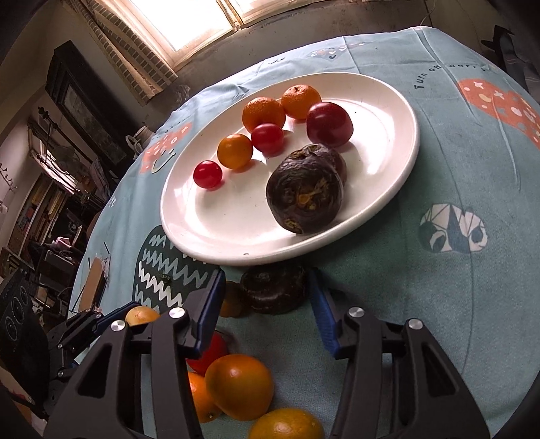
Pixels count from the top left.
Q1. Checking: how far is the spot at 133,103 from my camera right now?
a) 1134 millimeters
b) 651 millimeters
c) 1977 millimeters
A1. a

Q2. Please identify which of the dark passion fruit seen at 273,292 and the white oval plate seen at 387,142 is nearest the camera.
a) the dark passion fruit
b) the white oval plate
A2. a

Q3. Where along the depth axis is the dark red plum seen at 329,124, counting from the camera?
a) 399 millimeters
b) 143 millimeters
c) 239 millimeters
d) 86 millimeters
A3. b

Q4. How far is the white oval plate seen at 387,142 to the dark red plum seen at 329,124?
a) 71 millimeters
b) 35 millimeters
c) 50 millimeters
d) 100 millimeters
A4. c

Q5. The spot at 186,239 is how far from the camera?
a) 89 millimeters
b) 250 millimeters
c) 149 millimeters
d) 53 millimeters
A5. c

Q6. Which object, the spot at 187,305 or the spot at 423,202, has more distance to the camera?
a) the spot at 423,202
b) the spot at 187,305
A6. a

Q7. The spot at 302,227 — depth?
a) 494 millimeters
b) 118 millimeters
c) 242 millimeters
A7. b

